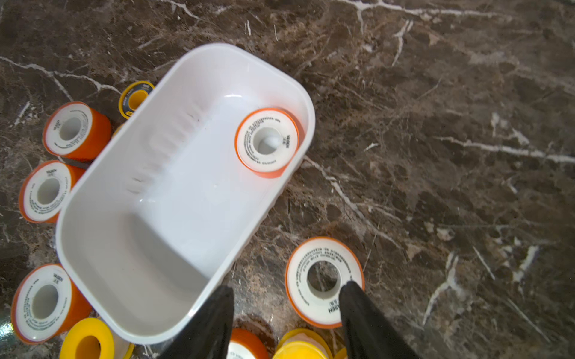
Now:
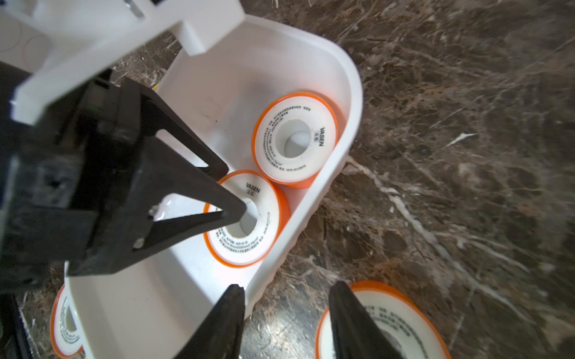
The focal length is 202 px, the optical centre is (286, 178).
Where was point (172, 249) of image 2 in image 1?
[157, 231]
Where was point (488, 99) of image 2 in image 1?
[385, 124]
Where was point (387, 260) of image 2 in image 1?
[329, 222]
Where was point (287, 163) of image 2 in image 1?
[262, 158]
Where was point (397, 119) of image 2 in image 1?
[336, 132]
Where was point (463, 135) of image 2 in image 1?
[372, 144]
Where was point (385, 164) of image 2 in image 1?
[328, 161]
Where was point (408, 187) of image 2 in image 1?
[342, 176]
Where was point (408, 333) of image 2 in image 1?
[341, 260]
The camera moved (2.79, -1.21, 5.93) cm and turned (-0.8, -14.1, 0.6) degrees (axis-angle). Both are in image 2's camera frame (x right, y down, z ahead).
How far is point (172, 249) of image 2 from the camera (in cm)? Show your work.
In image 1: (157, 231)
Lens distortion: small
With the camera's turn undone = (157, 231) rotated by (0.8, 14.1, -0.6) degrees = (219, 223)
Disparity in x = 219 - 172 = 47 px
Pixels from centre = 219 - 286 = -67 px
Depth = (focal length * move right - pixels from centre * move ahead) / disparity = (202 * 2.79 - (-67) * 5.93) / 47 = (563.58 - (-397.31)) / 47 = 960.89 / 47 = 20.4 cm
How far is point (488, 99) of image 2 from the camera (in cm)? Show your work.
In image 1: (385, 124)
Lens distortion: small
With the camera's turn undone = (385, 124) rotated by (0.8, 14.1, -0.6) degrees = (457, 110)
Disparity in x = 457 - 488 = -31 px
Pixels from centre = 457 - 286 = 171 px
Depth = (focal length * move right - pixels from centre * move ahead) / disparity = (202 * 2.79 - 171 * 5.93) / (-31) = (563.58 - 1014.03) / (-31) = -450.45 / (-31) = 14.5 cm
